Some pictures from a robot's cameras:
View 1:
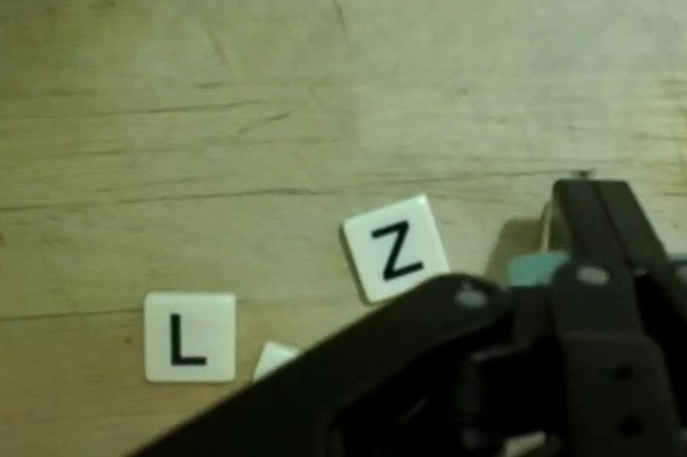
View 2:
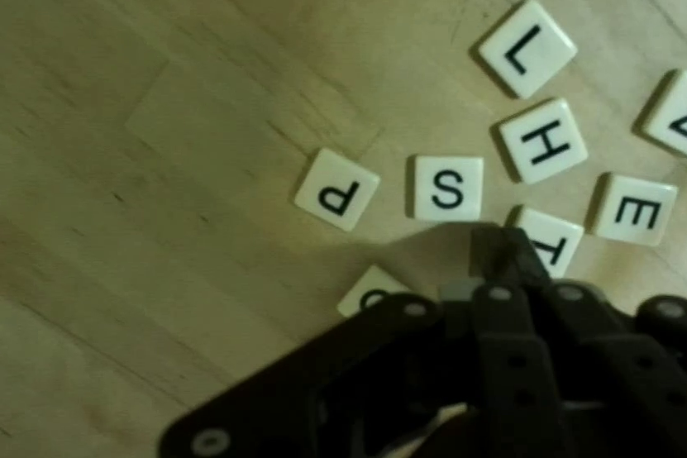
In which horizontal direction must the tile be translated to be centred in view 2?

Left.

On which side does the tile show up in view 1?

Left.

